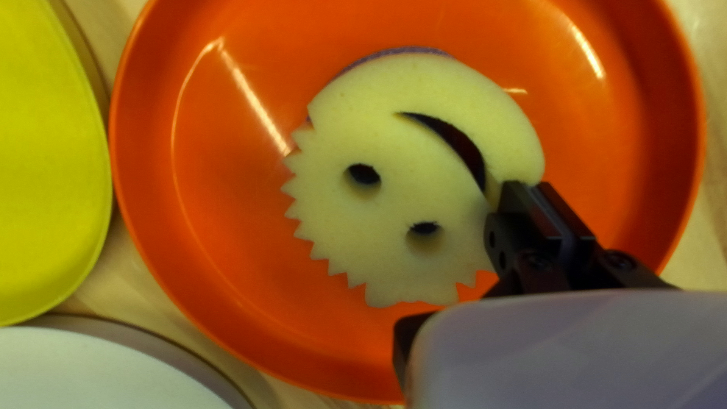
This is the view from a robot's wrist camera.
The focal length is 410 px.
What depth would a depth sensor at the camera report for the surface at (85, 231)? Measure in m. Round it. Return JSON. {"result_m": 0.22}
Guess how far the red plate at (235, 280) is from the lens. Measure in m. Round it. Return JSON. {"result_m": 0.23}
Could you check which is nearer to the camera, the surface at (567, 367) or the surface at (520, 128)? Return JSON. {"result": "surface at (567, 367)"}
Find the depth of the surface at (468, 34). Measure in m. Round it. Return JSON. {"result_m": 0.17}
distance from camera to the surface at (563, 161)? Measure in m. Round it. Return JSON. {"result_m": 0.19}
